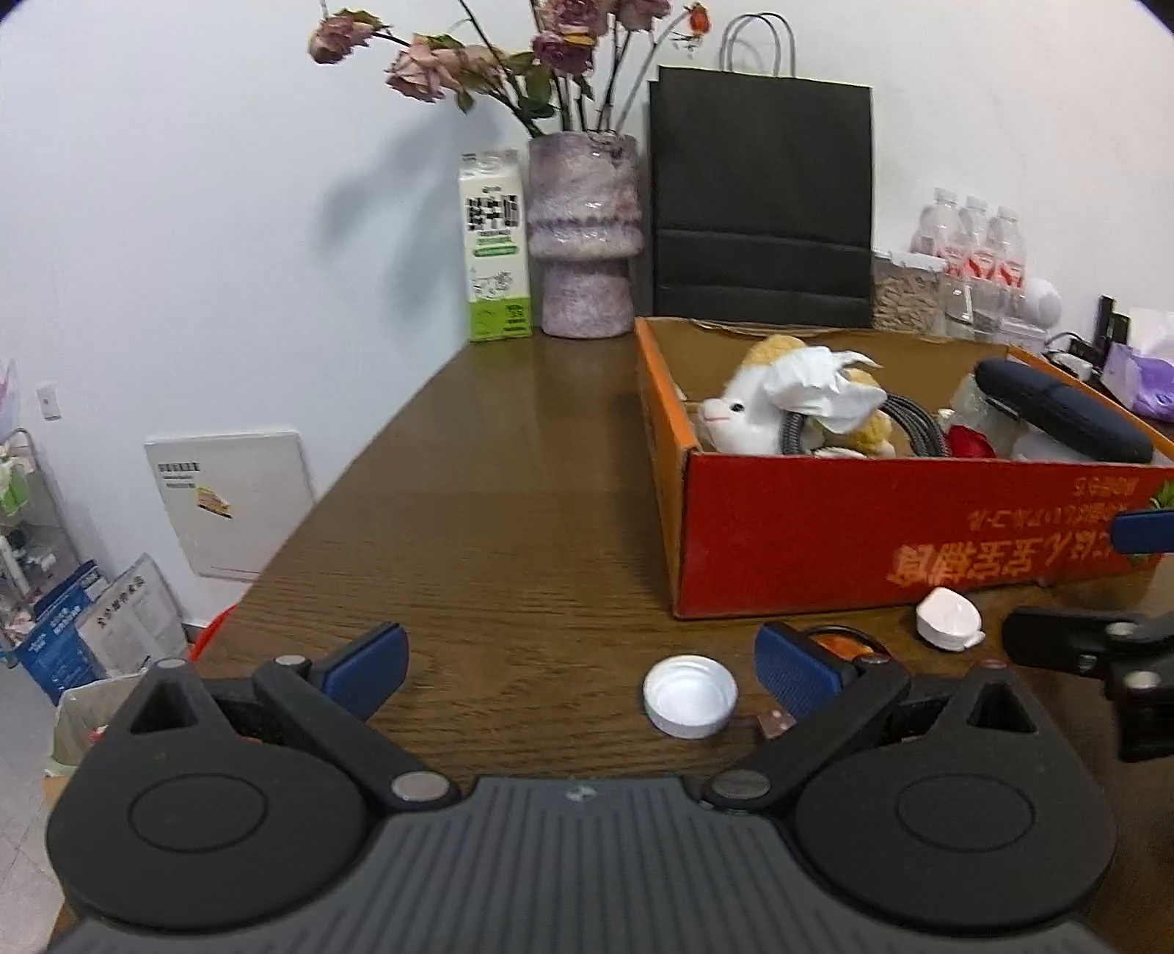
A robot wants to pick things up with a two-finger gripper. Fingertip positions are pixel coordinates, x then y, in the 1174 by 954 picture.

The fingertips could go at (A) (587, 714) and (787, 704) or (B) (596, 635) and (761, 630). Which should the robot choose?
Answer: A

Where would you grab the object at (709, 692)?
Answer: [[620, 680], [764, 723]]

